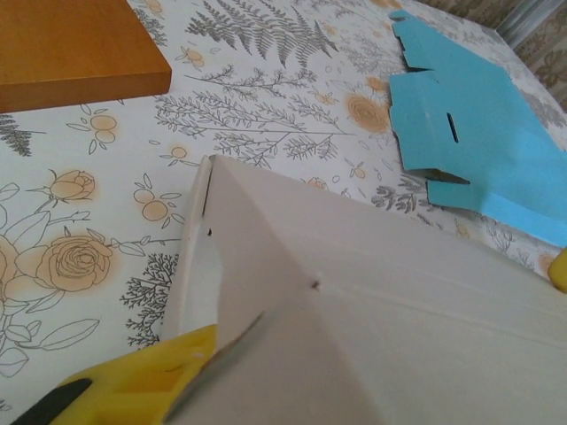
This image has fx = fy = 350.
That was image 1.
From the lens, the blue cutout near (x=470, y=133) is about 33cm away.
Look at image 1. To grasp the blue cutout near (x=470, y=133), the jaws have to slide right.
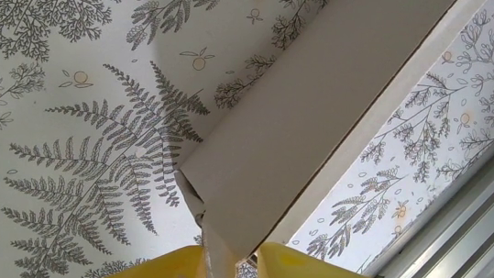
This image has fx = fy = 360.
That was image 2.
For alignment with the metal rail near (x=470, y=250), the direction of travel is right.
